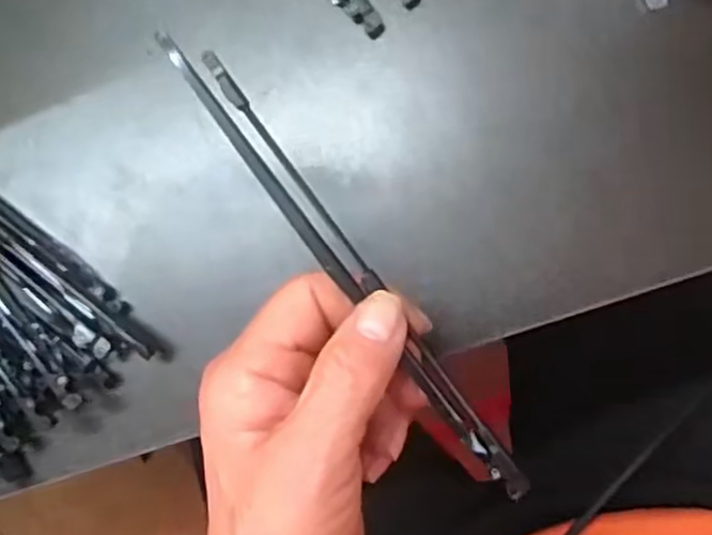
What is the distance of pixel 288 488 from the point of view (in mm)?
220

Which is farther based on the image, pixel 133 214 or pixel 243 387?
pixel 133 214

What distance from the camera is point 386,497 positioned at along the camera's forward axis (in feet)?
1.761

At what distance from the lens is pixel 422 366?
0.250 metres

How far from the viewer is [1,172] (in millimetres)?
343

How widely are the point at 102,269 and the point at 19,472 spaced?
96 millimetres

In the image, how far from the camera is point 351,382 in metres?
0.225

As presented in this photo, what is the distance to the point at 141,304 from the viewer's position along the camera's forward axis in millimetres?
329

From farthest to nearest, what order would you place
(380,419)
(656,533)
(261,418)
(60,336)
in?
(656,533)
(60,336)
(380,419)
(261,418)

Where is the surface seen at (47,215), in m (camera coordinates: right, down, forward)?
(-0.138, -0.023, 0.337)

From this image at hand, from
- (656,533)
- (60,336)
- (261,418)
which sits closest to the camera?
(261,418)

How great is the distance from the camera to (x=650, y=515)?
15.95 inches

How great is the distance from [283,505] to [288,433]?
0.067 feet

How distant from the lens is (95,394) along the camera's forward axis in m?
0.325

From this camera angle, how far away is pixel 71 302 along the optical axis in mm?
321

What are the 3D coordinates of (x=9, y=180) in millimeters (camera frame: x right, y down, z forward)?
(-158, -40, 343)

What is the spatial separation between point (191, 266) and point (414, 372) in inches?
4.78

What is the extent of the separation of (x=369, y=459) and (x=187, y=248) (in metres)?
0.123

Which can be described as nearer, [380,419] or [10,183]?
[380,419]

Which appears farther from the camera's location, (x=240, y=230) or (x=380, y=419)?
(x=240, y=230)

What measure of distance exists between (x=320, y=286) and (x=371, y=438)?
0.061 metres

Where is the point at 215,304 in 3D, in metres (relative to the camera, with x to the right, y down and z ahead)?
(-0.061, 0.016, 0.324)

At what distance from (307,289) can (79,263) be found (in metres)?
0.134
